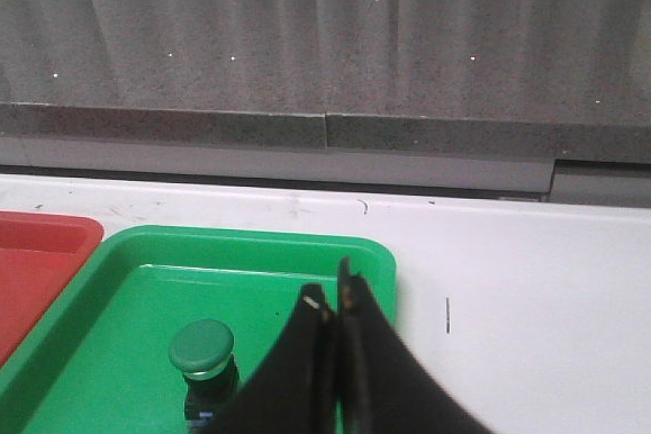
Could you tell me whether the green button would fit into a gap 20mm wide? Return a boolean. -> False
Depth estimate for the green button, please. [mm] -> 323
